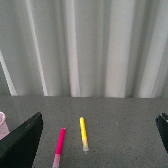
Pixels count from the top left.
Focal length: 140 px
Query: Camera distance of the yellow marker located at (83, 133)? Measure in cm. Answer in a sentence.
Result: The yellow marker located at (83, 133) lies at roughly 44.2 centimetres from the camera.
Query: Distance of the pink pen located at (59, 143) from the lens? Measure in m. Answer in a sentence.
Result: From the viewpoint of this photo, the pink pen located at (59, 143) is 0.413 metres away.
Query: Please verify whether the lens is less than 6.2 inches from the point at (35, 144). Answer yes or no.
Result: yes
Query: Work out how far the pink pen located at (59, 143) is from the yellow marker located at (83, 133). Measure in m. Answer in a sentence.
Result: The Euclidean distance from the pink pen located at (59, 143) to the yellow marker located at (83, 133) measures 0.079 metres.
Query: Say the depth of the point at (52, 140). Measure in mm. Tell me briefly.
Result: The point at (52, 140) sits 435 millimetres from the camera.
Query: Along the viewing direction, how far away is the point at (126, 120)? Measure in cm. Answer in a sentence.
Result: Seen from the camera, the point at (126, 120) lies at a depth of 50.9 centimetres.
